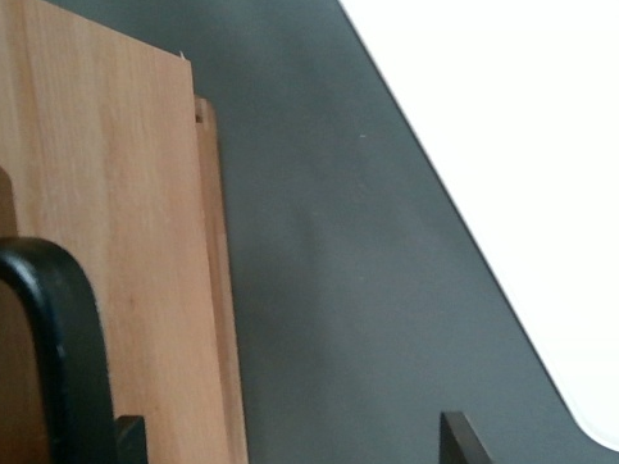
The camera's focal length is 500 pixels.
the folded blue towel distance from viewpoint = No folded blue towel in view
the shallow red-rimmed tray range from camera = Shallow red-rimmed tray not found
thin black handle visible = Yes
the spot at [441, 183] depth (from camera) = 33.6 centimetres
the spot at [362, 240] range from camera = 36.1 centimetres
